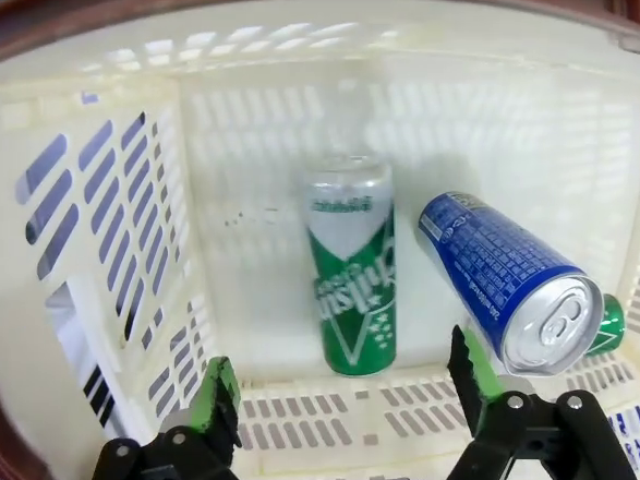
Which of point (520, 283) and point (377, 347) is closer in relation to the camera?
point (520, 283)

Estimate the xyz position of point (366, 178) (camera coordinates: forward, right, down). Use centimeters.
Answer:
(21.0, 2.5, -3.3)

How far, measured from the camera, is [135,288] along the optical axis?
16.2 centimetres

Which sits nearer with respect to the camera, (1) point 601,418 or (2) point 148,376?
(1) point 601,418

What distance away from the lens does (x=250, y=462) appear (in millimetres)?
233

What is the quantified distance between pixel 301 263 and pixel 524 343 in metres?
0.160

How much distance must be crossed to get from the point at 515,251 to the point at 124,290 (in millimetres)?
169

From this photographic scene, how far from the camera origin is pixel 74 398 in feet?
0.329

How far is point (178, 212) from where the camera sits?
0.227 meters

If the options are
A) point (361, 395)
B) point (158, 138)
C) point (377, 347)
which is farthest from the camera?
point (361, 395)

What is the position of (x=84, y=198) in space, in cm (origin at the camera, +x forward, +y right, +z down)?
(12.2, -8.3, -1.5)

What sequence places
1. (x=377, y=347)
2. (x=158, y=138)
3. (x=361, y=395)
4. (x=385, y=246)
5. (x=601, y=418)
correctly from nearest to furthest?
(x=601, y=418)
(x=158, y=138)
(x=385, y=246)
(x=377, y=347)
(x=361, y=395)

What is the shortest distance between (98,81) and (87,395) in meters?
0.116

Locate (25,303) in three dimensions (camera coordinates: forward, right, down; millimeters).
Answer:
(84, -78, 17)

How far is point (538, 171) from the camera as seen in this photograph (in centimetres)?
24.9

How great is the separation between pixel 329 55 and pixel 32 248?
18.5 centimetres

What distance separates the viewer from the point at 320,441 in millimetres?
247

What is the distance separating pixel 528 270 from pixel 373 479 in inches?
6.32

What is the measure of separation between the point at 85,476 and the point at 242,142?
0.644 ft

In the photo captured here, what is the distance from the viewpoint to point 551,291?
135 millimetres

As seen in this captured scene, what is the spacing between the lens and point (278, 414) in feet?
0.901

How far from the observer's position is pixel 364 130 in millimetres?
235

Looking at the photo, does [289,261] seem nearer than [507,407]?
No
